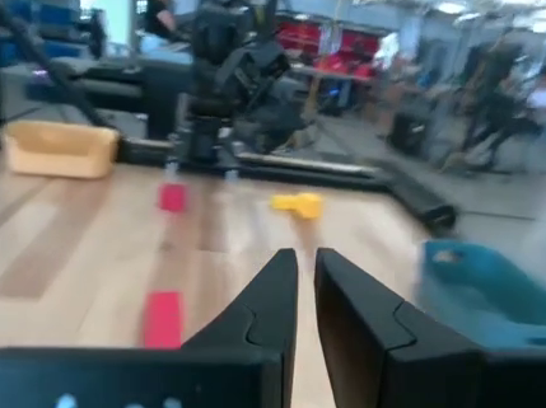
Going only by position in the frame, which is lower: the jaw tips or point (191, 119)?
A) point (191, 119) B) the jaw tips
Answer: B) the jaw tips
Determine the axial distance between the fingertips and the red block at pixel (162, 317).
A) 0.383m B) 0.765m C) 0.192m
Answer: C) 0.192m
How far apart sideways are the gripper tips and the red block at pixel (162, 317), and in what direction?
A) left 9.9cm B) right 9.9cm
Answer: A) left 9.9cm
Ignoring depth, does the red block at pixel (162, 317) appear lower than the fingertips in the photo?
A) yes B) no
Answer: A) yes
